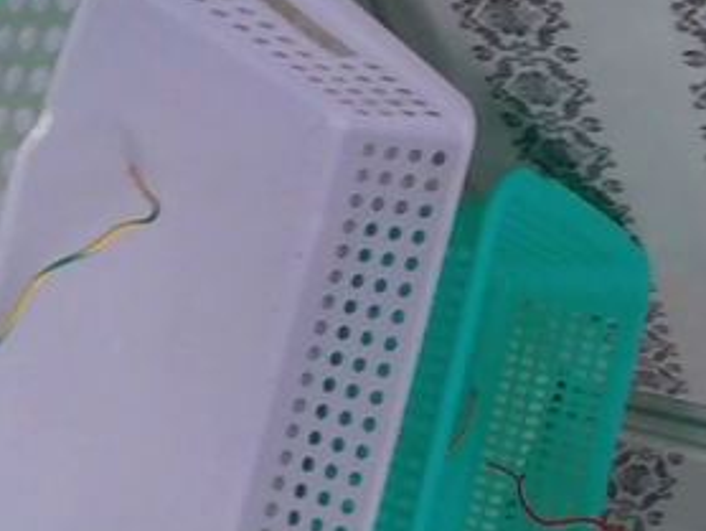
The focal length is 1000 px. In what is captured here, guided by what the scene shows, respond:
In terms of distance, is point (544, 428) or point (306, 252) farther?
point (544, 428)

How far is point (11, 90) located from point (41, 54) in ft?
0.058

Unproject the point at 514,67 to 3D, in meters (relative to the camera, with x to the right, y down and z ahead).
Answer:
(0.099, -0.121, 0.613)

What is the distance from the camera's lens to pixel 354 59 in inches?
18.82

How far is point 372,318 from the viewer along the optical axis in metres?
0.540

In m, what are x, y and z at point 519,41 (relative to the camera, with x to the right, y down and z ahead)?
(0.099, -0.131, 0.591)

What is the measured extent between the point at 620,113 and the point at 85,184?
0.325 m

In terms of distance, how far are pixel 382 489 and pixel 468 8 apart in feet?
0.918

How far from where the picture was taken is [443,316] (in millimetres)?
527

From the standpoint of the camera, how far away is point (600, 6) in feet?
1.765

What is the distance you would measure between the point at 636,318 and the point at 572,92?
0.649ft

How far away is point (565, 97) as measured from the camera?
0.614m

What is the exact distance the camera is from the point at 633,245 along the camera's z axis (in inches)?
27.05

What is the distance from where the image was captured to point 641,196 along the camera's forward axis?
2.163 feet

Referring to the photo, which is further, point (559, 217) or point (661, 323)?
point (661, 323)

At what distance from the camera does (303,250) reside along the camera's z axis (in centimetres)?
56.4

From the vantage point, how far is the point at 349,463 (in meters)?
0.524

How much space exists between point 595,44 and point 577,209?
3.95 inches

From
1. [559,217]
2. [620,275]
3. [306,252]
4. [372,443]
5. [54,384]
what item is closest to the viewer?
[54,384]

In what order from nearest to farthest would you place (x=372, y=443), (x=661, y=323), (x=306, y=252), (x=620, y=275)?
(x=372, y=443), (x=306, y=252), (x=620, y=275), (x=661, y=323)

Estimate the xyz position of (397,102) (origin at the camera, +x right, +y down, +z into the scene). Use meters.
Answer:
(0.024, -0.084, 0.527)

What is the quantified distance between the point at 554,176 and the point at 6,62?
0.419 m

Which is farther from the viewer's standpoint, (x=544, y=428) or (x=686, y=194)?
(x=544, y=428)
